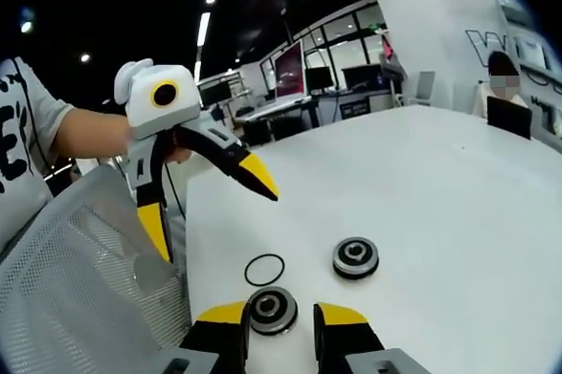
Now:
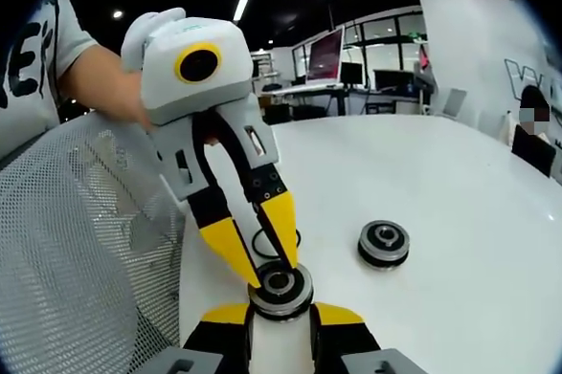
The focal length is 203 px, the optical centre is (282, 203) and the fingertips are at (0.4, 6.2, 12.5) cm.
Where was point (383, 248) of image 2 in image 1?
[354, 263]
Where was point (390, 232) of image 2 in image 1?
[358, 248]
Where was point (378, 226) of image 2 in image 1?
[347, 244]
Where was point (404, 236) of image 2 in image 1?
[372, 249]
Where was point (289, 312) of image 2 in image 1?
[278, 328]
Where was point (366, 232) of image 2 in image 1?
[337, 252]
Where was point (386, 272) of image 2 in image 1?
[361, 282]
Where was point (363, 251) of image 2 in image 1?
[337, 268]
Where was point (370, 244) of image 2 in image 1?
[342, 262]
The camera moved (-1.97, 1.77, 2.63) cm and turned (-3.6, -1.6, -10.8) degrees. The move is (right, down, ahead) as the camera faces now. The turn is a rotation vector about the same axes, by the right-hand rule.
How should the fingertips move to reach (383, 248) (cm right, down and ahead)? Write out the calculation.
In image 1: (354, 263)
Lens distortion: too large to triangulate
Depth by eye ≈ 13.2 cm
Right of the camera ≈ 7.3 cm
Down from the camera ≈ 3.3 cm
Offset = (right, down, depth) - fingertips = (7.3, 3.3, 13.2) - (0.4, 6.2, 12.5) = (6.9, -2.9, 0.7) cm
Would the fingertips close on that exact spot? no
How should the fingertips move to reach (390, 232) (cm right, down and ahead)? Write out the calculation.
In image 1: (358, 248)
Lens distortion: too large to triangulate
Depth by eye ≈ 14.2 cm
Right of the camera ≈ 8.5 cm
Down from the camera ≈ 2.3 cm
Offset = (right, down, depth) - fingertips = (8.5, 2.3, 14.2) - (0.4, 6.2, 12.5) = (8.1, -3.9, 1.7) cm
Would the fingertips close on that exact spot? no
